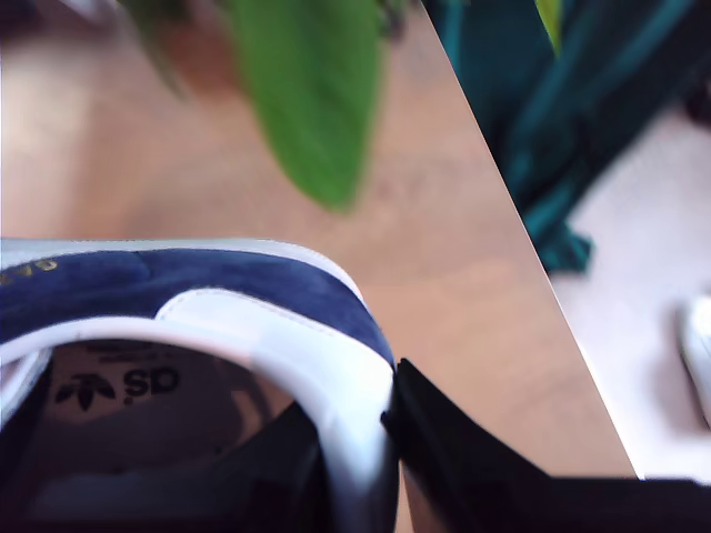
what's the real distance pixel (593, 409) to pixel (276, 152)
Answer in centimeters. Best guess: 31.3 cm.
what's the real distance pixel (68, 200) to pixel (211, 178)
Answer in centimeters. Best guess: 12.0 cm.
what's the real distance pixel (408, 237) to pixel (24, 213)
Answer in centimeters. Best guess: 31.5 cm.
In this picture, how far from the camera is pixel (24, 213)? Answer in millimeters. 418 mm, roughly.
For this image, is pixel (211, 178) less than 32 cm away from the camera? No.
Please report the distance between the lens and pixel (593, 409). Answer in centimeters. It's roughly 37.1 cm from the lens.
